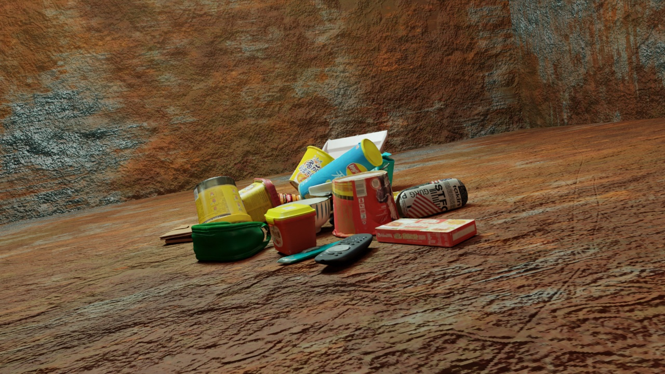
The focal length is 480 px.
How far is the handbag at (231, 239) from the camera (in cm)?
91.3
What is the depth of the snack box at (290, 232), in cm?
84.8
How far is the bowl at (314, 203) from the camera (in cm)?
99.2
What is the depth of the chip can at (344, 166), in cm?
112.3
